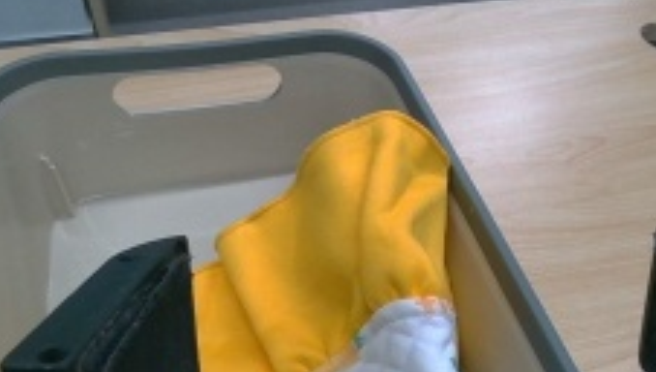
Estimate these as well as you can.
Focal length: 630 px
Q1. Is the point at (24,315) less than 14 inches from the camera? Return a boolean.
A1. true

Q2. How far into the scene is the bunched-up cloth near (349,326), counting from the camera? Answer in inches. Round it. Say it as you would aloud.
A2. nine inches

Q3. i need the depth for the point at (370,231)
Answer in inches. Round it. Say it as you would aloud.
A3. nine inches

Q4. Distance from camera to the point at (425,172): does it exceed 7 inches? Return a boolean.
A4. true

Q5. is the camera less than 6 inches away from the point at (253,332)
Return a boolean.
A5. false

